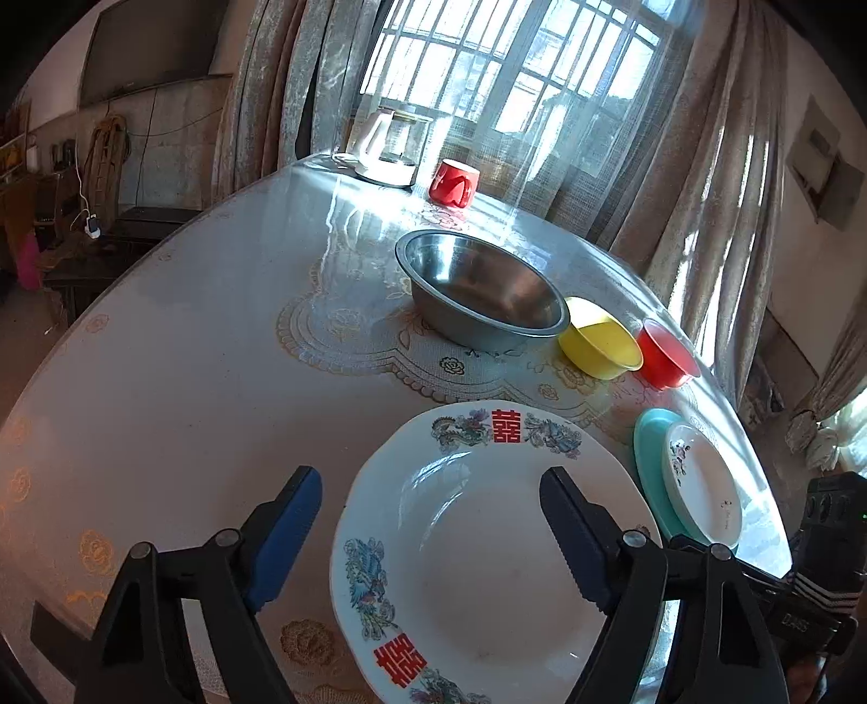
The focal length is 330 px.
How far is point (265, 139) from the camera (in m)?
0.818
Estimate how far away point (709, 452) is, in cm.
27.7
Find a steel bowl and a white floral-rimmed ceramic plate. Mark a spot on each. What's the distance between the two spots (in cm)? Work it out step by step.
Steel bowl: pixel (486, 299), depth ≈ 35.8 cm
White floral-rimmed ceramic plate: pixel (455, 597), depth ≈ 14.2 cm
Difference in the image plane ≈ 20.4 cm
Depth difference = 35.8 - 14.2 = 21.6 cm
Distance = sqrt(difference in the image plane^2 + depth difference^2) = sqrt(20.4^2 + 21.6^2) = 29.7 cm
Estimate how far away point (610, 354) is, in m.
0.369
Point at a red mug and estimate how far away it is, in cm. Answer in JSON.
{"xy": [455, 182], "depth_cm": 55.3}
